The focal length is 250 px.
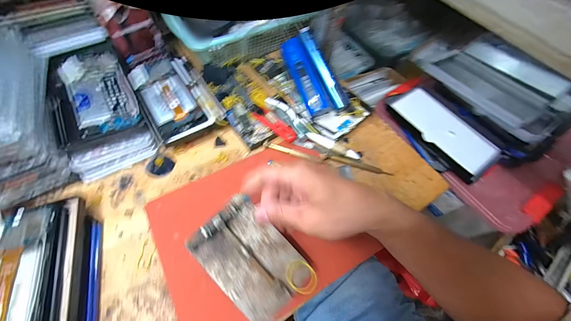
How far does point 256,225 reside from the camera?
0.897 ft

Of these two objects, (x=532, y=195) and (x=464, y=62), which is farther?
(x=464, y=62)

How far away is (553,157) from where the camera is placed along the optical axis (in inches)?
17.61

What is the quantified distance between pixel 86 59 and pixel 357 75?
52.8 centimetres

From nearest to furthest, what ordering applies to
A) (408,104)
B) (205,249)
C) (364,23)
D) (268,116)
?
(205,249), (268,116), (408,104), (364,23)

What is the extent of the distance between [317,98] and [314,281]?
26.3 cm

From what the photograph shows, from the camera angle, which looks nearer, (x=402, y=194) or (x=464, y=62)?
(x=402, y=194)

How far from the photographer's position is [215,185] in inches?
14.04

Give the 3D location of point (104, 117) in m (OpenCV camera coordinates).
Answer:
(-0.246, -0.059, 0.334)

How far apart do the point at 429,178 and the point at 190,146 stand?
0.368 meters

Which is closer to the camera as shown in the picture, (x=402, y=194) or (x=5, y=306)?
(x=5, y=306)

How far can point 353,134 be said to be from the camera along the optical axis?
1.338 ft

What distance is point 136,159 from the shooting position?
0.354 m

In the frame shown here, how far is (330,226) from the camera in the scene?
227mm

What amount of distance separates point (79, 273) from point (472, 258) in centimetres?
41.9

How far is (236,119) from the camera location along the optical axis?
1.319 feet

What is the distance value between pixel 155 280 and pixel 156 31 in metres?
0.377

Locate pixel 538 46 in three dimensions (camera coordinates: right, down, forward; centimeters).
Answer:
(23.1, -10.4, 22.4)

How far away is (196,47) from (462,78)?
499 millimetres

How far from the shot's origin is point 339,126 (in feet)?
1.359

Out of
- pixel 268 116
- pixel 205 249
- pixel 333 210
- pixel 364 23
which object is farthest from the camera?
pixel 364 23

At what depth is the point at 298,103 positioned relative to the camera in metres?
0.429

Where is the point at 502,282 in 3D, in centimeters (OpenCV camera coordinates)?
(22.2, 12.4, 25.1)
